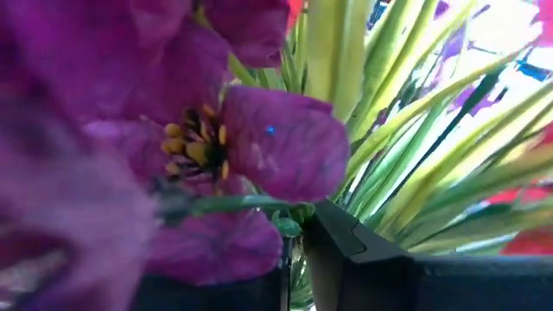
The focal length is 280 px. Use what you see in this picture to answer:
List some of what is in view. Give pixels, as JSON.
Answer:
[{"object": "purple flower", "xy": [258, 148]}]

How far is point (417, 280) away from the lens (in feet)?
0.12

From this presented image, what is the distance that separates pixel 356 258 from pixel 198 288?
3.5cm

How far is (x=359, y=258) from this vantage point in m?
0.06

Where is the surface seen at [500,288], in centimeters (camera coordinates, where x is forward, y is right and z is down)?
(3.5, 2.9, 1.7)

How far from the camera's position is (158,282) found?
3.4 cm

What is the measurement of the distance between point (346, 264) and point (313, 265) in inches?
1.04

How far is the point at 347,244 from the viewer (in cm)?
6.3

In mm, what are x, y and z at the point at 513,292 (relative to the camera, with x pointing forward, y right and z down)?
(36, 31, 18)

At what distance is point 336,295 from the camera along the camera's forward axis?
6.6cm

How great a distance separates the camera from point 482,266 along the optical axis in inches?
1.39

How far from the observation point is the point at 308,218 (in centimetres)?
8.5

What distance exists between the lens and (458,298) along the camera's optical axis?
0.04 meters
